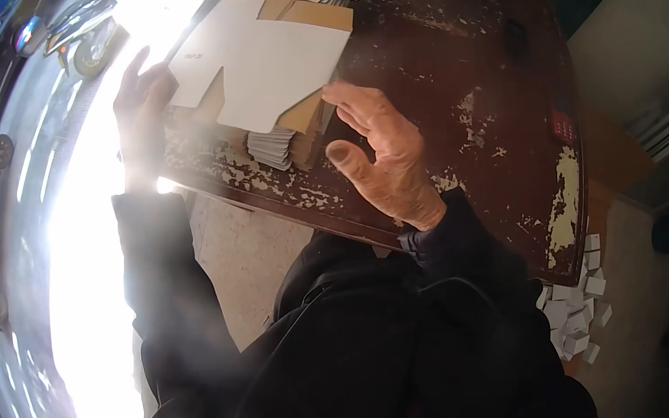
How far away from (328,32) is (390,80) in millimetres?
194

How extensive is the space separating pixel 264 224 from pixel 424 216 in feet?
3.12

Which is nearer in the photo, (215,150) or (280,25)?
(280,25)

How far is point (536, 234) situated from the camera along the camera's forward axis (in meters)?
0.37

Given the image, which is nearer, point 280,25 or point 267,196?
point 280,25

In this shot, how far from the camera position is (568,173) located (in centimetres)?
38.2

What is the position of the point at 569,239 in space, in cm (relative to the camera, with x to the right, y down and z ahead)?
(42.8, 6.4, 36.6)

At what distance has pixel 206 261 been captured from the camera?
108.9 cm

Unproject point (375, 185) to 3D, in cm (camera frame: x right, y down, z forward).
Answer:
(3.3, -1.8, 21.8)

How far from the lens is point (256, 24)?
10.01 inches

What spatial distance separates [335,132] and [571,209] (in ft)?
1.50

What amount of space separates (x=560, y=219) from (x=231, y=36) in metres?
0.58

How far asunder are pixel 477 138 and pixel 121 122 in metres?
0.49

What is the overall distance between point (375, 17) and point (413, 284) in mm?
483

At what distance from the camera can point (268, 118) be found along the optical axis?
218mm

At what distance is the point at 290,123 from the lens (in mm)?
221

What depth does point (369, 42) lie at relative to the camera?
0.43 m

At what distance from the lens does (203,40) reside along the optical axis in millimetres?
257

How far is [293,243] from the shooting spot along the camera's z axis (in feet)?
3.58

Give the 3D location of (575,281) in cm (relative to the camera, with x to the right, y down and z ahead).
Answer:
(43.0, 13.8, 34.0)
